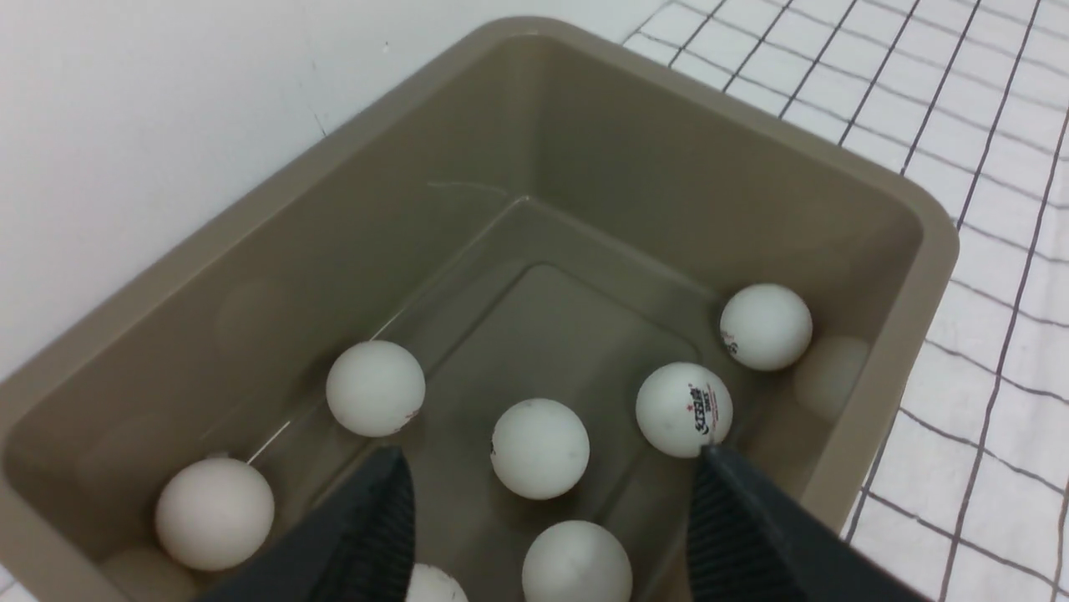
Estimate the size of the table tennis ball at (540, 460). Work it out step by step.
True span ≈ 3.9 cm
Endpoints: (540, 399), (540, 499)
Span in the image = 499 − 399 = 100 px
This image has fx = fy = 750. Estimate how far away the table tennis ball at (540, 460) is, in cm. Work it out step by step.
Distance from the camera = focal length × true span ÷ span in the image = 750 × 3.9 ÷ 100 = 29.2 cm
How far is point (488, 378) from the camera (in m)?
0.347
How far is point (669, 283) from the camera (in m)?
0.390
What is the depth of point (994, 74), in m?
0.522
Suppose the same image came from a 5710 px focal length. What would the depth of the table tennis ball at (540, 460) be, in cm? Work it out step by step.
Distance from the camera = focal length × true span ÷ span in the image = 5710 × 3.9 ÷ 100 = 222.7 cm
